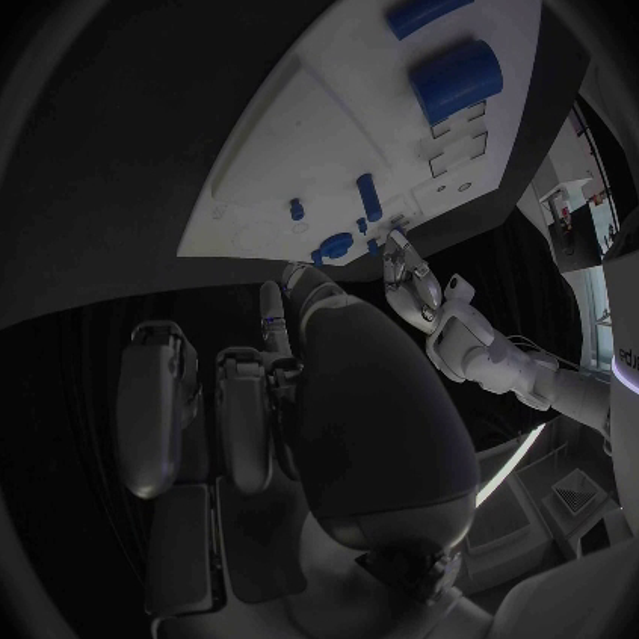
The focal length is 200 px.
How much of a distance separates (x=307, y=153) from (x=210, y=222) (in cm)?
12.0

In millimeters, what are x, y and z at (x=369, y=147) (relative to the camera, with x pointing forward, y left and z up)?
(149, -42, 119)

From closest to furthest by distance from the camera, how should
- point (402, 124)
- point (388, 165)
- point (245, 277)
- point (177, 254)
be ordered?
point (402, 124), point (388, 165), point (177, 254), point (245, 277)

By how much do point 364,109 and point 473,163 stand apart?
183 millimetres

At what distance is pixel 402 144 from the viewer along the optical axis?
16.5cm

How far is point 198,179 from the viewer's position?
14.2 centimetres

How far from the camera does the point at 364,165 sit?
0.557 feet

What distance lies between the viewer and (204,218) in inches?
7.07

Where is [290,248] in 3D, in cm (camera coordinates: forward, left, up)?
(32.3, 4.7, 9.3)

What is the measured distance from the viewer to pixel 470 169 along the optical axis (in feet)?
0.667

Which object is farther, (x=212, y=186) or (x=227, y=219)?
(x=227, y=219)

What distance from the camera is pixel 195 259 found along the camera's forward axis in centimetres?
24.6

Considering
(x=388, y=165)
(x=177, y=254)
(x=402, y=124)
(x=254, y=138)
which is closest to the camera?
(x=254, y=138)

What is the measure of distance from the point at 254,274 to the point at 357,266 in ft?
1.014

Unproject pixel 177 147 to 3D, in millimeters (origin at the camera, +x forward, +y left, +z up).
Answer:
(107, 103, 102)

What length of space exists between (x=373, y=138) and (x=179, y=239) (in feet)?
0.732

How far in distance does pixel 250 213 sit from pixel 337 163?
0.339 ft

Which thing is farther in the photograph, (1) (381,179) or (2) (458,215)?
(2) (458,215)

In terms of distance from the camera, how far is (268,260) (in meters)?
0.338

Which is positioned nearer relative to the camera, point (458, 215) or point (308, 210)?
point (308, 210)

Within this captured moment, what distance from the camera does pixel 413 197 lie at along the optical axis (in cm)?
26.5

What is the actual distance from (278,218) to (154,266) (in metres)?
0.174

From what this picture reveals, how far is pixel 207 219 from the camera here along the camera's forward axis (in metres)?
0.184
